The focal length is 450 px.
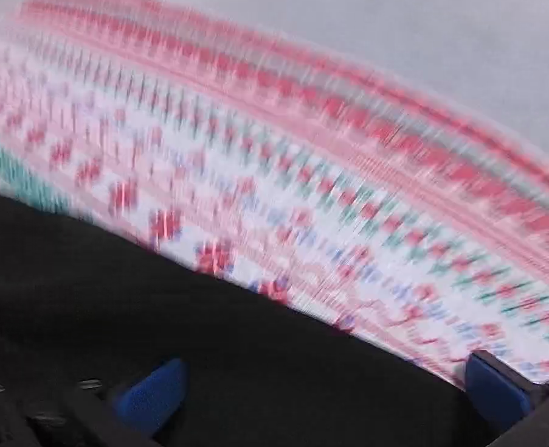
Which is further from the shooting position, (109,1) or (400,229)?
(109,1)

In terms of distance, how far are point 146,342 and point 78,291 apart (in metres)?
0.027

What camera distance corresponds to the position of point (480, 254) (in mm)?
138

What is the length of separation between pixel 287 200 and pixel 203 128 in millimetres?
49

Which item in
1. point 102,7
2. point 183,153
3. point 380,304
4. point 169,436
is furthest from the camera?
point 102,7

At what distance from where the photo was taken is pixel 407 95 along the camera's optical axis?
0.183 metres

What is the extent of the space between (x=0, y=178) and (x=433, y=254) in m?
0.175

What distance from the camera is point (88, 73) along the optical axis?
208mm

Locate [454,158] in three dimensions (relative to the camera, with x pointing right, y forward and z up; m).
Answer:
(0.067, 0.162, 0.025)

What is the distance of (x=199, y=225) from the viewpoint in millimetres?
150

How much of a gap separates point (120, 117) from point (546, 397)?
18.2 centimetres

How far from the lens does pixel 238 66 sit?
199mm

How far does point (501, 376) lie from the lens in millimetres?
92

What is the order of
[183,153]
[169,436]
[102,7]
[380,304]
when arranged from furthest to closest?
[102,7] → [183,153] → [380,304] → [169,436]

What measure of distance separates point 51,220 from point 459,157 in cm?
15.1

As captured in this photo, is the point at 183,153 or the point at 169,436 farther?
the point at 183,153

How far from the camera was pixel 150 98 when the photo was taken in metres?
0.190

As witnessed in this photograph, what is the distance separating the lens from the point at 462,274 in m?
0.134

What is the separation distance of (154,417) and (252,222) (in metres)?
0.071

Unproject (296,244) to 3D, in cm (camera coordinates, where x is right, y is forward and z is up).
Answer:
(0.7, 14.4, -0.7)

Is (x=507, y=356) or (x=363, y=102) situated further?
(x=363, y=102)

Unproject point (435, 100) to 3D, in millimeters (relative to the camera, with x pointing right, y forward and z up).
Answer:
(67, 181, 53)

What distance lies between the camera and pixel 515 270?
5.26 inches
